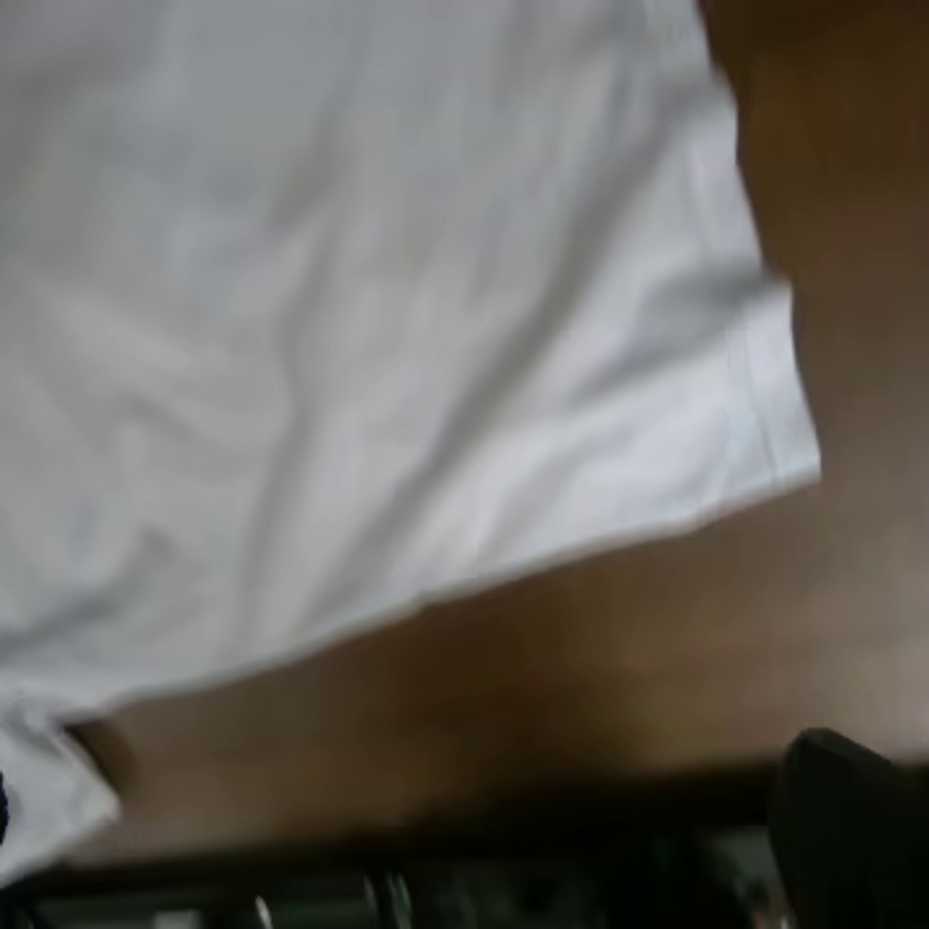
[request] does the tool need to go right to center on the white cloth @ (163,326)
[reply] nope
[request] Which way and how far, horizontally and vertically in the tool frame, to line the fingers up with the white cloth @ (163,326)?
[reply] Move 0.11 m to the left and 0.04 m down.
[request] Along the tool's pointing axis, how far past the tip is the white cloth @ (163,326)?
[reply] Still 0.32 m.
